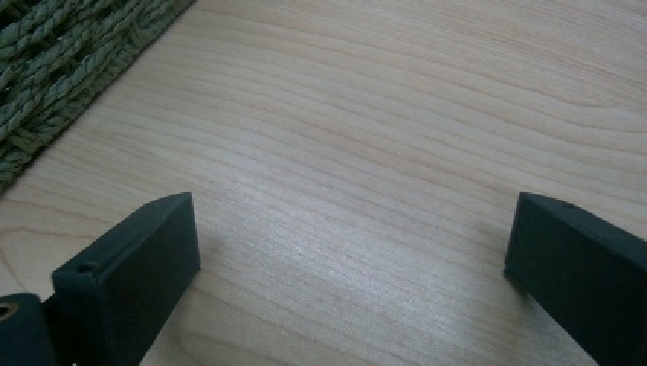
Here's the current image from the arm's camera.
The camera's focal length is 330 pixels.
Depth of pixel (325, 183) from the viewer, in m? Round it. 0.11 meters
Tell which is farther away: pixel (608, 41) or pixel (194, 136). pixel (608, 41)
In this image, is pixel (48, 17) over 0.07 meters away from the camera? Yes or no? yes
